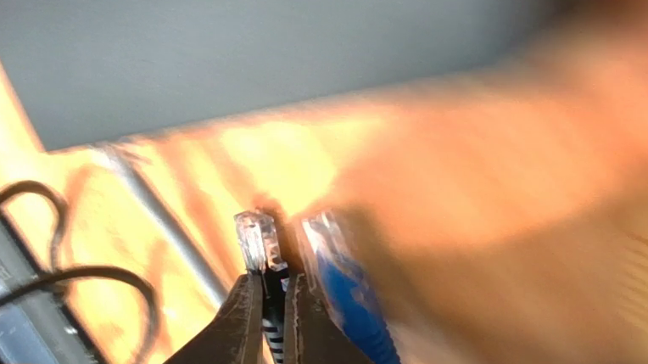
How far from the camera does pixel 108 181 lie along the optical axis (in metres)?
0.209

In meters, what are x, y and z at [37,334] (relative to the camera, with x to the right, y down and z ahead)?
(-0.262, 0.139, 0.467)

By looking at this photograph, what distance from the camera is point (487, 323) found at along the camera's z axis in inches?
4.35

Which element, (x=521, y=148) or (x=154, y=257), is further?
(x=154, y=257)

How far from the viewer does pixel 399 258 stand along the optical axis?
0.391ft

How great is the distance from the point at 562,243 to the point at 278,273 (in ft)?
0.237

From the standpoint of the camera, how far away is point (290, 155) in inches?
5.04

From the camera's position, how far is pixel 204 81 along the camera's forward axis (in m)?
0.095

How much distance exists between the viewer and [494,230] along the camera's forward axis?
0.327 feet

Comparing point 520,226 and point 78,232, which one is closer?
point 520,226

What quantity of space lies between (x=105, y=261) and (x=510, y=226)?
8.48 inches

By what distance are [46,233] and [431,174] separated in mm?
280

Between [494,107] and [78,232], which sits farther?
[78,232]

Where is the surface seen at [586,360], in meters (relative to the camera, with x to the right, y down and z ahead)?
(0.046, 0.032, 0.099)

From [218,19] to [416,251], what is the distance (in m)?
0.061

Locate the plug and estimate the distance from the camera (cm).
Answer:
[254, 238], 14.1 cm

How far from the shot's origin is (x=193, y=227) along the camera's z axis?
178 millimetres

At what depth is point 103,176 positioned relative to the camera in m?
0.209
